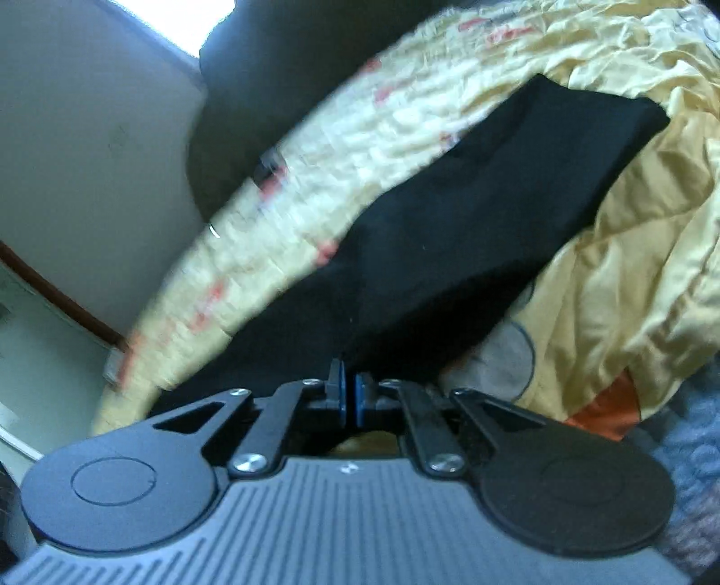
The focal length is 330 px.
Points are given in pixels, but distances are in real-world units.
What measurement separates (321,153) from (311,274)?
300 millimetres

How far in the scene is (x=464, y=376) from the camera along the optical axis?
12.6cm

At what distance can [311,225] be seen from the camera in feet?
1.127

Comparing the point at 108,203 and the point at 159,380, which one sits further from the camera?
the point at 108,203

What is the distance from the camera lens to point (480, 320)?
0.131m

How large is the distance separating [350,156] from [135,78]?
116.5cm

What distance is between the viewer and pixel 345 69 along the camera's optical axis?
1086 mm

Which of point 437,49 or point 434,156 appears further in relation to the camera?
point 437,49

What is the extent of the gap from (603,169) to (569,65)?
0.160 metres

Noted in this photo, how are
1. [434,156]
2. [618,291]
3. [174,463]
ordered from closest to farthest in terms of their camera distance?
[174,463]
[618,291]
[434,156]

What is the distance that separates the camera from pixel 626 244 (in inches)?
4.17

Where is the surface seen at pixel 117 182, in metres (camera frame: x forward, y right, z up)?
(1.068, -0.923, 0.404)

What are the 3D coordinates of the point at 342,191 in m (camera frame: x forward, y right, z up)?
(0.336, -0.006, 0.094)

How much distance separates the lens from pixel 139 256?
122.4 centimetres

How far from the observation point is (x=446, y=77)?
0.339 m

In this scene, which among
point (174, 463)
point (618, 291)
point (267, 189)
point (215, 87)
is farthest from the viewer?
point (215, 87)

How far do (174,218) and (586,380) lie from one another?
1.387 meters

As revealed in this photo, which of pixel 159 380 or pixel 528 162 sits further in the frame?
pixel 159 380

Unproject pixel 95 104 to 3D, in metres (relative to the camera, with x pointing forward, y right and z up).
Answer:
(0.897, -0.996, 0.710)

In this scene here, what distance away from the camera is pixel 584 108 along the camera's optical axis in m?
0.149

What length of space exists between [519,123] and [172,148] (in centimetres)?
126.5

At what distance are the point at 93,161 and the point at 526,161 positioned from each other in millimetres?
1461

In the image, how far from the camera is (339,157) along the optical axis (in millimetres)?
411
